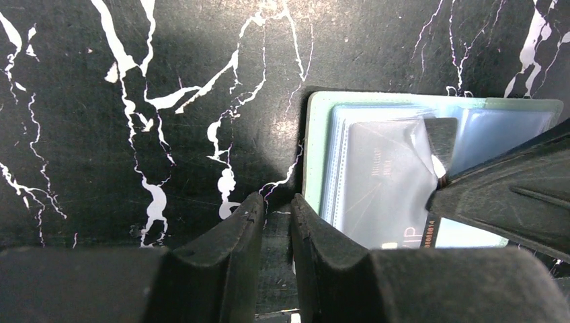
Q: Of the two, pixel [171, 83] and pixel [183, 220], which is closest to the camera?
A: Pixel [171, 83] is in front.
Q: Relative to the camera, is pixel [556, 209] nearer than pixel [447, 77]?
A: Yes.
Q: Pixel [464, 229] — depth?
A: About 185mm from the camera.
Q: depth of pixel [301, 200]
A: I'd estimate 131mm.
